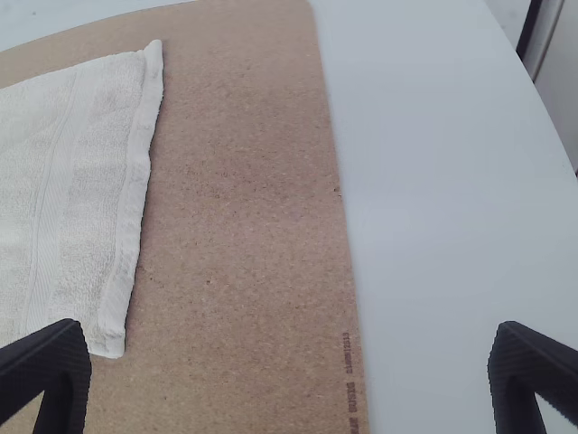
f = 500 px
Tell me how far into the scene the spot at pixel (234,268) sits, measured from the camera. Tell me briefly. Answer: The camera is 296 millimetres from the spot at pixel (234,268).
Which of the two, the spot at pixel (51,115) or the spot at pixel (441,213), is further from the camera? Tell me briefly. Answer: My answer is the spot at pixel (51,115).
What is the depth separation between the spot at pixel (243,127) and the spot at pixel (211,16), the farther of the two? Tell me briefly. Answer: It's 67 millimetres farther away.
